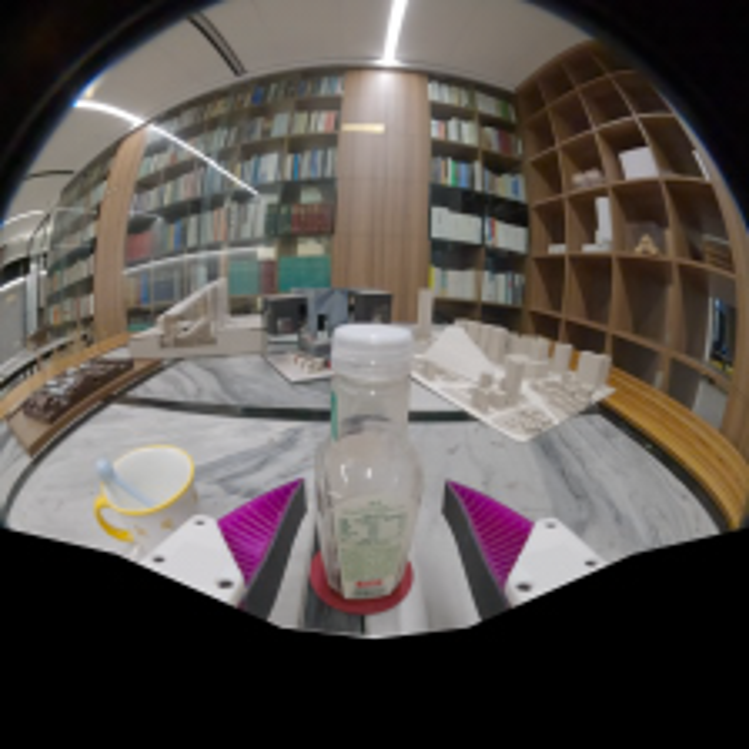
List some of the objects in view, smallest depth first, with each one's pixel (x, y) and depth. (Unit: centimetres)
clear plastic bottle: [369, 476], 14.3 cm
red round coaster: [356, 606], 17.4 cm
white yellow mug: [165, 473], 21.0 cm
white architectural model: [519, 386], 56.3 cm
white architectural model: [295, 366], 75.5 cm
white architectural model: [202, 322], 82.0 cm
wooden bookshelf: [459, 182], 199.7 cm

